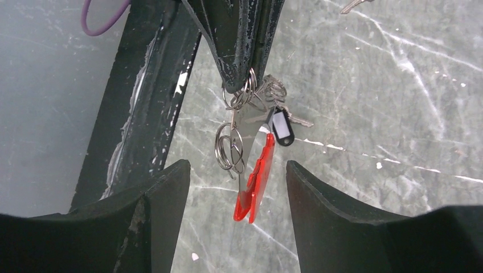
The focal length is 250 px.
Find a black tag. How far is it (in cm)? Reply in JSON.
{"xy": [281, 122], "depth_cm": 29.9}
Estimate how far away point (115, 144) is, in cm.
34.0
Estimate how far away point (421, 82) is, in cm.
28.1
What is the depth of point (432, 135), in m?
0.272
